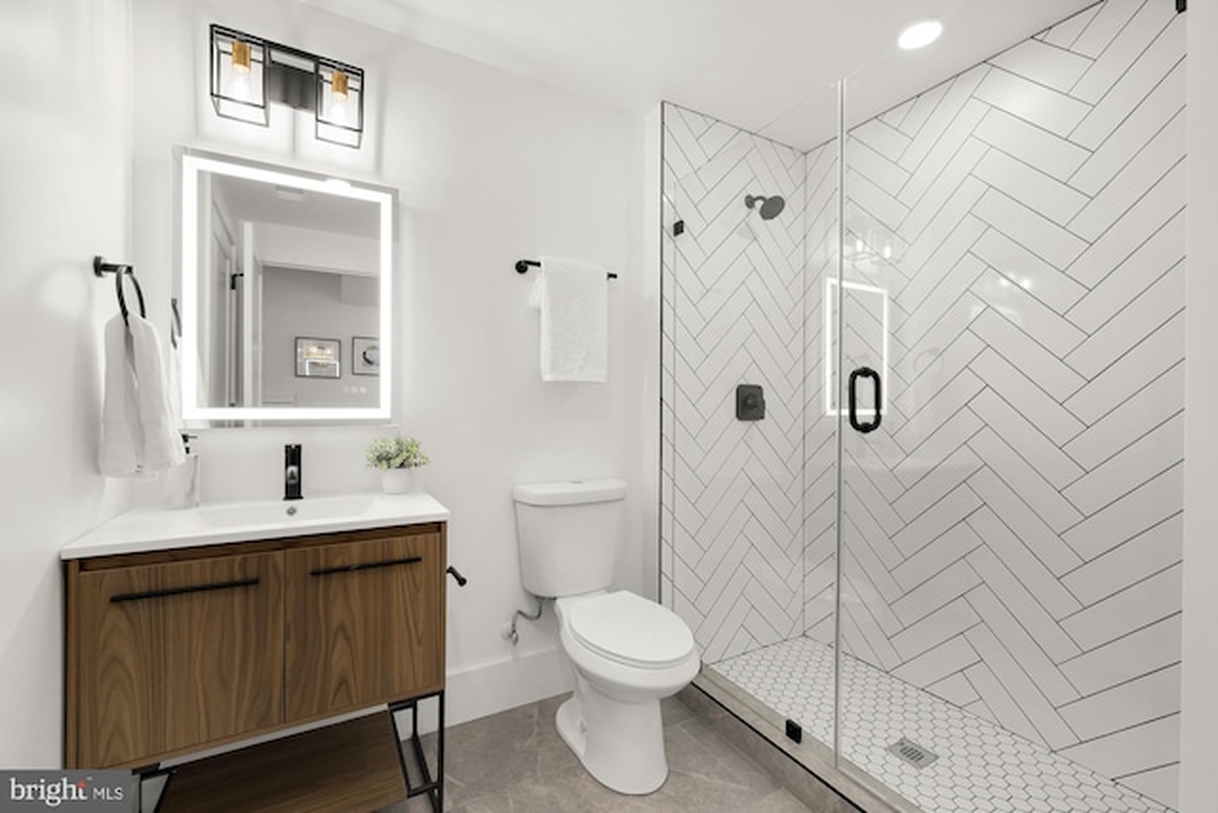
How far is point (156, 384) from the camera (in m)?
1.166
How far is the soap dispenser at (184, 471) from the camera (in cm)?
147.0
